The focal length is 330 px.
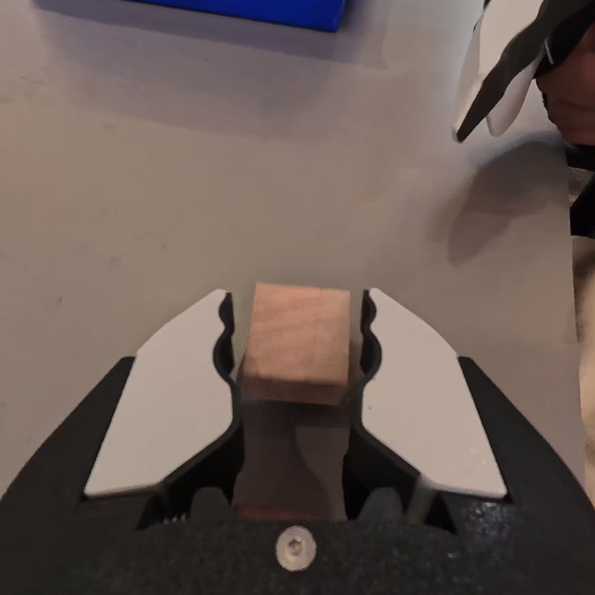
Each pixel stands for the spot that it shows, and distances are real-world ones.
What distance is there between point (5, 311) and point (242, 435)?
0.561 feet

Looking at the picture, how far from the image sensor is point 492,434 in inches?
2.68

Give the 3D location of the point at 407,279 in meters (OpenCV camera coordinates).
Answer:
(0.061, -0.008, 0.183)

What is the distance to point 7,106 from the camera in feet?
0.78

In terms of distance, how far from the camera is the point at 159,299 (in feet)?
0.58

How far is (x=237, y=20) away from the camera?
0.924 feet

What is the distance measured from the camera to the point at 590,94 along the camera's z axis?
16.9 cm

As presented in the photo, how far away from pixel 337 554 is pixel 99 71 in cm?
32.4

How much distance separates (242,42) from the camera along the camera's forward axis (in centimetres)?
26.9

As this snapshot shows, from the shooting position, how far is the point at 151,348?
0.09m

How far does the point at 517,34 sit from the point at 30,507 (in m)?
0.20

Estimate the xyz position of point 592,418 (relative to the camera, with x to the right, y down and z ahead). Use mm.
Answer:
(189, 80, 206)

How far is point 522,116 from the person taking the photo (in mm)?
237

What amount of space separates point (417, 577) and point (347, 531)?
0.42 inches

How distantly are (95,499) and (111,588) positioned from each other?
0.02 m

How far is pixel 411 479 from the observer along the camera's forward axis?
2.40 inches

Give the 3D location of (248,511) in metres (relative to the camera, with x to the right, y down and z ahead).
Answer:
(-0.020, 0.091, 0.135)

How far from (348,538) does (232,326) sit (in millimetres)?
82
